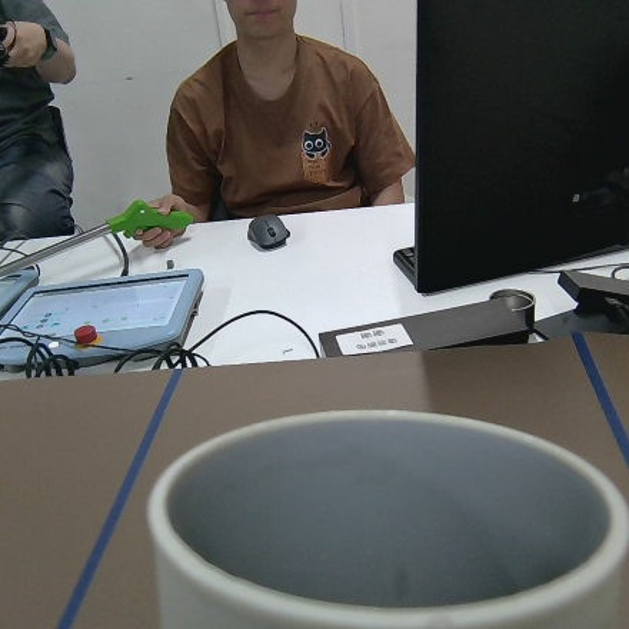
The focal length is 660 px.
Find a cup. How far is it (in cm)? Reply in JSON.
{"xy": [360, 546], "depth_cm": 15.4}
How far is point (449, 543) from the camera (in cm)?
15.2
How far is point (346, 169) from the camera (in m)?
1.50
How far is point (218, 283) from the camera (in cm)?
108.5
